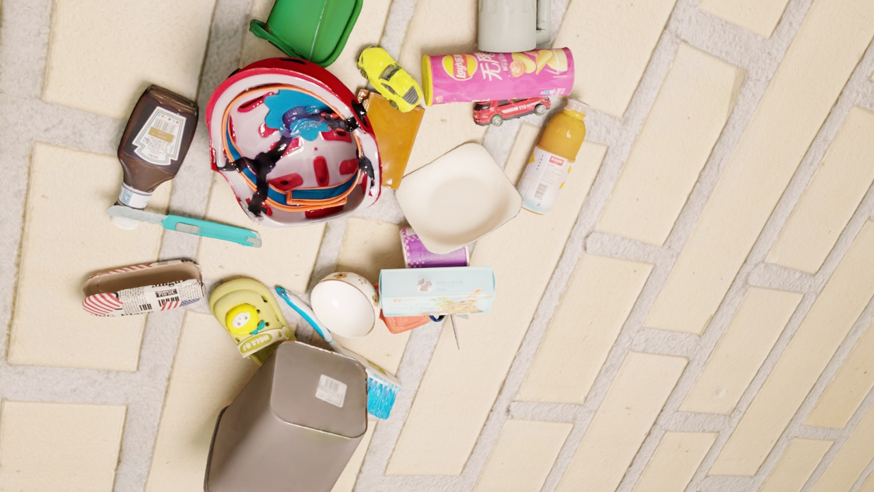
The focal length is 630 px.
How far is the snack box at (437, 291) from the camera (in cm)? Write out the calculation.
Edge pixels: (378, 293), (495, 290)
Real size ~ 18.0 cm
Size in pixels = sqrt((495 - 378)**2 + (293 - 290)**2) = 117 px
Depth = focal length * real size / size in pixels = 630 * 18.0 / 117 = 96.9 cm
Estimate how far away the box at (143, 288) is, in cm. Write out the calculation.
Edge pixels: (83, 300), (204, 283)
Real size ~ 17.5 cm
Size in pixels = sqrt((204 - 83)**2 + (300 - 283)**2) = 122 px
Depth = focal length * real size / size in pixels = 630 * 17.5 / 122 = 90.4 cm
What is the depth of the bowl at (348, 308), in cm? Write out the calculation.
Edge pixels: (310, 303), (378, 303)
Real size ~ 11.0 cm
Size in pixels = 378 - 310 = 68 px
Depth = focal length * real size / size in pixels = 630 * 11.0 / 68 = 101.9 cm
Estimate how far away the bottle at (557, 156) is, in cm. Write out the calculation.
Edge pixels: (578, 100), (528, 210)
Real size ~ 19.5 cm
Size in pixels = sqrt((578 - 528)**2 + (210 - 100)**2) = 121 px
Depth = focal length * real size / size in pixels = 630 * 19.5 / 121 = 101.5 cm
